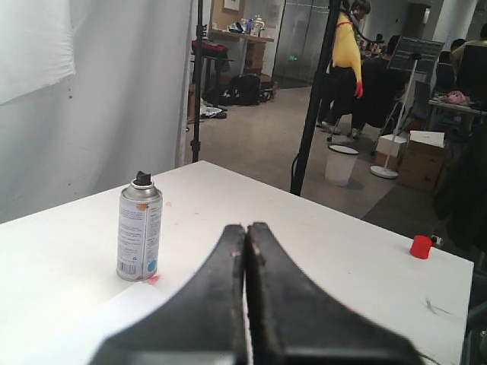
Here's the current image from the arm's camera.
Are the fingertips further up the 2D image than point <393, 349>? Yes.
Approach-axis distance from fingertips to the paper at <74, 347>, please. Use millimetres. 232 millimetres.
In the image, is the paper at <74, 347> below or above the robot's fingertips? Below.
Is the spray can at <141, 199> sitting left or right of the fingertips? Left.
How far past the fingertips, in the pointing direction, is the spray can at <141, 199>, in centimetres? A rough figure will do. 38 centimetres.
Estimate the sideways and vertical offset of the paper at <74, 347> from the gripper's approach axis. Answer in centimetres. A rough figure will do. Left 19 centimetres and down 28 centimetres.
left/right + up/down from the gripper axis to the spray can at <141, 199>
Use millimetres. Left 143 millimetres and down 157 millimetres.
